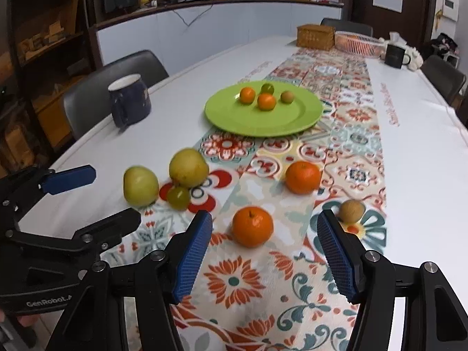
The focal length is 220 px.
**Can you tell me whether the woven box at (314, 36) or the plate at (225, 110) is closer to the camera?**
The plate is in front.

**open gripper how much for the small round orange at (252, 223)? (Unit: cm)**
3.8 centimeters or so.

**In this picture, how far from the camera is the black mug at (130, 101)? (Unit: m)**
0.353 meters.

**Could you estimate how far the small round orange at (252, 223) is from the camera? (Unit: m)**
Its depth is about 0.187 meters.

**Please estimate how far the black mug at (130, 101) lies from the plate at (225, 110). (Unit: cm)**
About 19.4 centimeters, straight-line.

